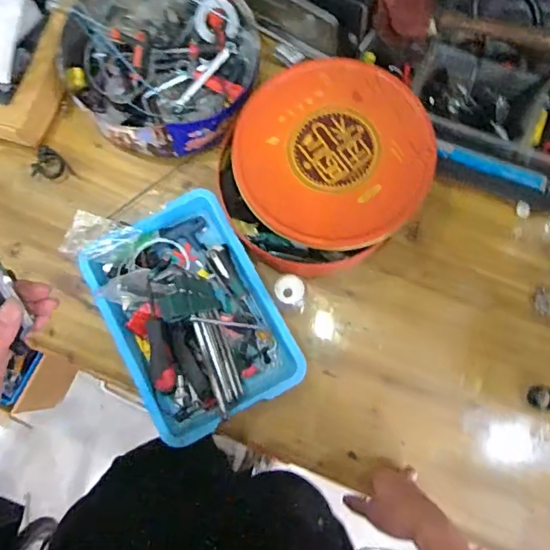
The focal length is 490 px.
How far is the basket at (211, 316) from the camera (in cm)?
70.7
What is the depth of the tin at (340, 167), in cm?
70.8
